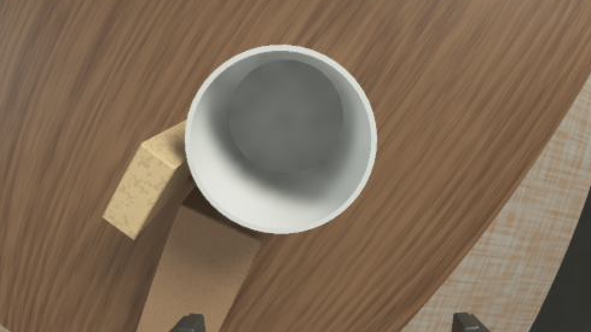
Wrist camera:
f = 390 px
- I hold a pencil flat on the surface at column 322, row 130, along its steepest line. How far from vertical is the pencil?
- roughly 90°
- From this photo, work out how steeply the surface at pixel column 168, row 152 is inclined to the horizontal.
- roughly 90°
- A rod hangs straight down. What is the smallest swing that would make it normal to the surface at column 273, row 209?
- roughly 89°
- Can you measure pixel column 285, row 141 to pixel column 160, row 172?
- roughly 10 centimetres
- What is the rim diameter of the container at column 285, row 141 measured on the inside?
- roughly 7 centimetres
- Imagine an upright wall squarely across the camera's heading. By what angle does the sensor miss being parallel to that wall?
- roughly 76°
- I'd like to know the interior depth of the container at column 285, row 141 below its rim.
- roughly 8 centimetres
